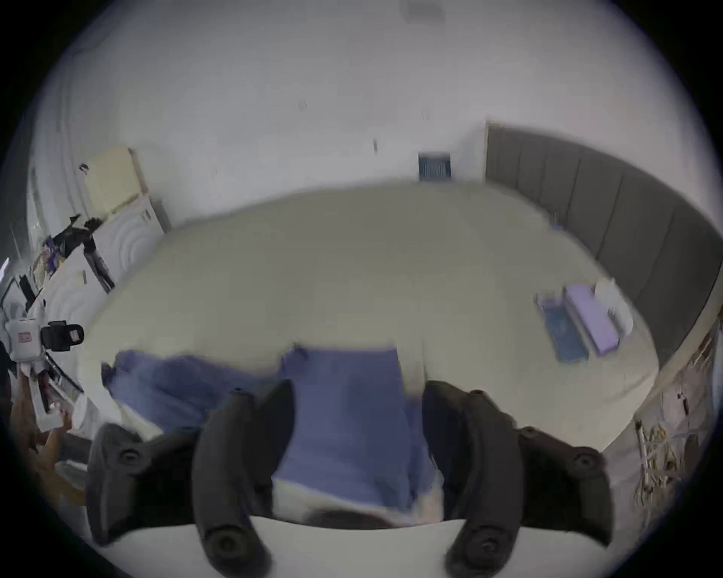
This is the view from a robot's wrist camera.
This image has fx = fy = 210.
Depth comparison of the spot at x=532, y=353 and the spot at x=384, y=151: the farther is the spot at x=384, y=151.
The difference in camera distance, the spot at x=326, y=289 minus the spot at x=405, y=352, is 0.119m.
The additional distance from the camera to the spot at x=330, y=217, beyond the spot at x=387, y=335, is 0.356m.
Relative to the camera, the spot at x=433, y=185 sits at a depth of 0.812m.
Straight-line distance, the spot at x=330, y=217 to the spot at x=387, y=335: 0.490m.
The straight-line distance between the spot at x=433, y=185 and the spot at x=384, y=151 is 0.348m.
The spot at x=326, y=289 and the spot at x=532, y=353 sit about 0.378m from each other.
